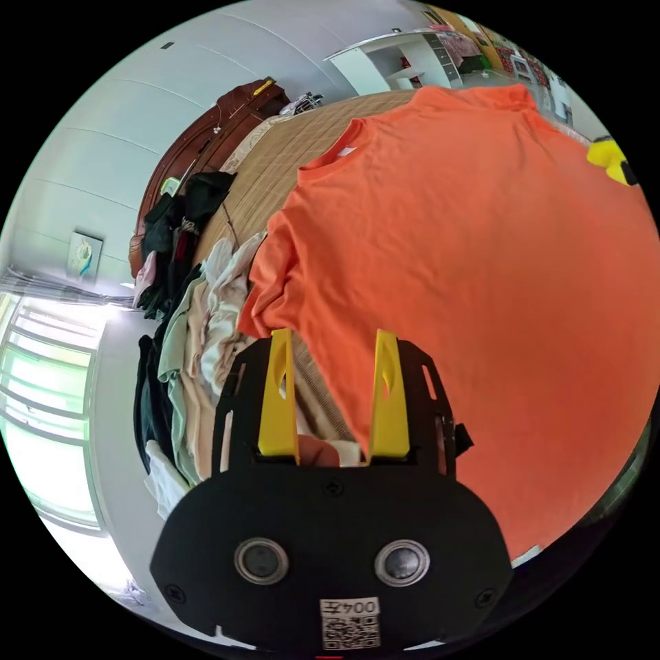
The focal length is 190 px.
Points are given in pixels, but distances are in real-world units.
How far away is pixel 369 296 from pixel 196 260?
53.87 inches

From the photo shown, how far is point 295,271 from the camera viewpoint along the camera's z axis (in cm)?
36.1

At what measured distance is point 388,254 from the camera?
276mm

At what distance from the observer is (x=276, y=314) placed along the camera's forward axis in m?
0.338

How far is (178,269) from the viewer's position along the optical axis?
42.82 inches

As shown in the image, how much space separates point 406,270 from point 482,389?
0.605 feet

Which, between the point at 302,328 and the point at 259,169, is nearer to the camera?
the point at 302,328

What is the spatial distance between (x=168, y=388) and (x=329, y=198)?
65.0 centimetres

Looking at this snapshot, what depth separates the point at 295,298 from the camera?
33.4cm

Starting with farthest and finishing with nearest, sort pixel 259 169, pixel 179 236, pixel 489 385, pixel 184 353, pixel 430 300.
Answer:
pixel 179 236, pixel 259 169, pixel 184 353, pixel 430 300, pixel 489 385

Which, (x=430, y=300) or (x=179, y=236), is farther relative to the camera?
(x=179, y=236)

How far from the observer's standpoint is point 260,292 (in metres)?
0.427

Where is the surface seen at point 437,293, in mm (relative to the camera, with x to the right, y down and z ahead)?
(136, -55, 227)

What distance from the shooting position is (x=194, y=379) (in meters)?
0.450

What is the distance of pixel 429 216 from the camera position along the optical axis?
0.805ft

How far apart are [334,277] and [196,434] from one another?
0.485 m

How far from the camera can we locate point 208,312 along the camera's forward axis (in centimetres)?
48.3

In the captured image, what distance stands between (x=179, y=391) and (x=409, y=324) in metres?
0.573

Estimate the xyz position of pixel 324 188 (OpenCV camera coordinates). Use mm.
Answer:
(-19, -359, 392)

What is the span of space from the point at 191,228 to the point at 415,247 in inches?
71.25

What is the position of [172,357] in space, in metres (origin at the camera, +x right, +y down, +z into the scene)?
(-0.426, 0.058, 0.412)

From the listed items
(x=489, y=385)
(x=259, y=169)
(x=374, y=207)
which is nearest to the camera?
(x=489, y=385)
